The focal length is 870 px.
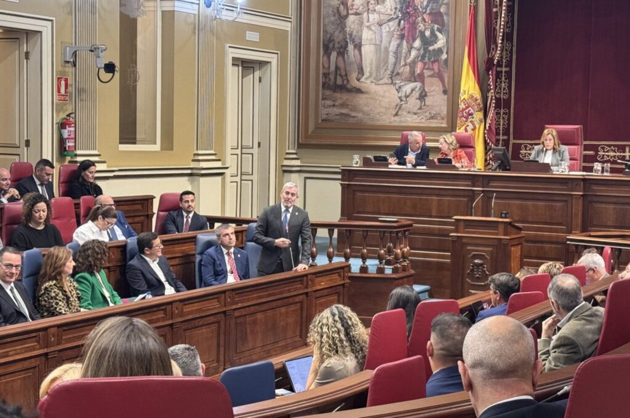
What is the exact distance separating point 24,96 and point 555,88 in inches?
262

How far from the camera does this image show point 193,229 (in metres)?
8.52

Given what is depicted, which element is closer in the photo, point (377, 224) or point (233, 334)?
point (233, 334)

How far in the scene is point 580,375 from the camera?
70.3 inches

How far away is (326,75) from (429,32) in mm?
1595

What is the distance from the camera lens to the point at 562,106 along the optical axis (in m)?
11.4

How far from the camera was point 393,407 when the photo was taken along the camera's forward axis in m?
2.02

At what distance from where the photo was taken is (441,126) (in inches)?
453

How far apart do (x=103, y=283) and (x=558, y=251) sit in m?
4.92

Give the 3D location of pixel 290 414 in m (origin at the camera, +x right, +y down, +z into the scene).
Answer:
(-0.07, 0.59, 2.49)

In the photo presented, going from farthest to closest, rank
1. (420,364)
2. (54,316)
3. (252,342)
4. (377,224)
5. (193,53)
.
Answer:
1. (193,53)
2. (377,224)
3. (252,342)
4. (54,316)
5. (420,364)

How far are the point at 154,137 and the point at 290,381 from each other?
23.7 ft

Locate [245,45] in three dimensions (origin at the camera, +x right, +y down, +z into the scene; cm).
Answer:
(-93, -218, 1158)

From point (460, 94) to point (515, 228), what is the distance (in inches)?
127

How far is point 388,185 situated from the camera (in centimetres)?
957

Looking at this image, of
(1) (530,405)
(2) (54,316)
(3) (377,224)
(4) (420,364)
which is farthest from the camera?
(3) (377,224)

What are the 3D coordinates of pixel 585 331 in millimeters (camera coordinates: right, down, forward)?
(1089, 494, 3488)

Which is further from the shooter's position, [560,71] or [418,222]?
[560,71]

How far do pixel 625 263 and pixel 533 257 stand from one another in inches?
37.4

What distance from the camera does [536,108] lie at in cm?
1155

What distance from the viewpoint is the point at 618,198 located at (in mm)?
8586

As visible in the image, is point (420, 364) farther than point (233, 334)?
No

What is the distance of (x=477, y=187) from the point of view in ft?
30.0
